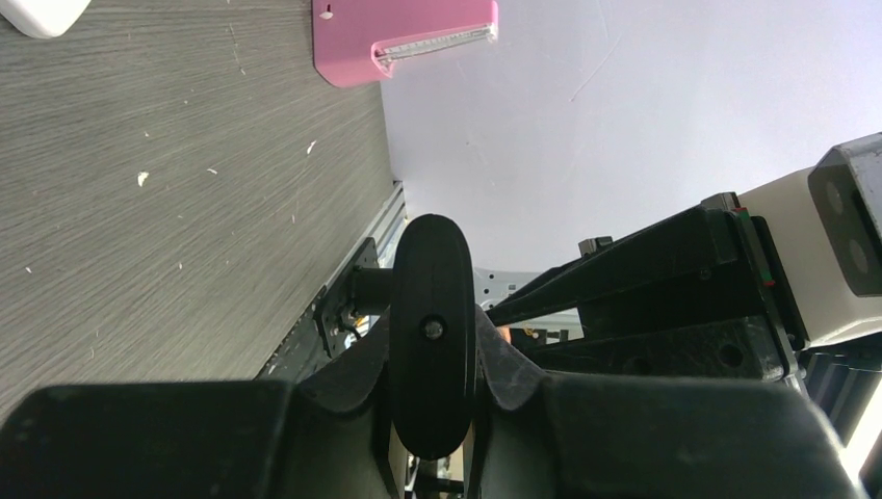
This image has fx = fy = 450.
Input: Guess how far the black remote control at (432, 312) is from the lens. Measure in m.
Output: 0.076 m
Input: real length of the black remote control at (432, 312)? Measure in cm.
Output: 4.2 cm
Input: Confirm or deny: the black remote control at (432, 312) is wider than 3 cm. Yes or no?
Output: no
